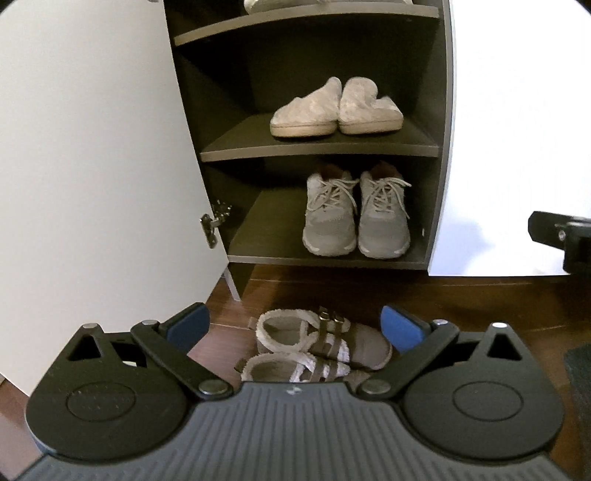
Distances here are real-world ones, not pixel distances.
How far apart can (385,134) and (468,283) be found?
1.352 feet

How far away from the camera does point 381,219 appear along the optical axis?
43.7cm

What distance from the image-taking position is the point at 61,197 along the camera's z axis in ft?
0.604

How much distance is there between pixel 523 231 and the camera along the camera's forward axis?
366 millimetres

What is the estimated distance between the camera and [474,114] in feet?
0.899

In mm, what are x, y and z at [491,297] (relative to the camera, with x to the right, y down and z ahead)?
(443, 129, 504)

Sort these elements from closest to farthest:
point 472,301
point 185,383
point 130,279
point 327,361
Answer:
point 185,383 → point 130,279 → point 327,361 → point 472,301

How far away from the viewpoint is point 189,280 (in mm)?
409

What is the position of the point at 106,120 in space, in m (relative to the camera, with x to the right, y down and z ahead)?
(-0.206, -0.131, 0.226)

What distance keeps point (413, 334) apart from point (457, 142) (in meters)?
0.314

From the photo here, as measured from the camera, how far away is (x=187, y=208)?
39.8 centimetres

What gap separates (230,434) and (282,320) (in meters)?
0.419

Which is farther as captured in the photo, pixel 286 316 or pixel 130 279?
pixel 286 316

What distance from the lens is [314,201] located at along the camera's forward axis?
49.4cm

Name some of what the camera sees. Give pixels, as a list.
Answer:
- cabinet (440, 111)

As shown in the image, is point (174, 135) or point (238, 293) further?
point (238, 293)

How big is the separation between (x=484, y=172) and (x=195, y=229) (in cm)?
45.0

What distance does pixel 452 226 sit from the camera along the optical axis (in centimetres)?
38.7
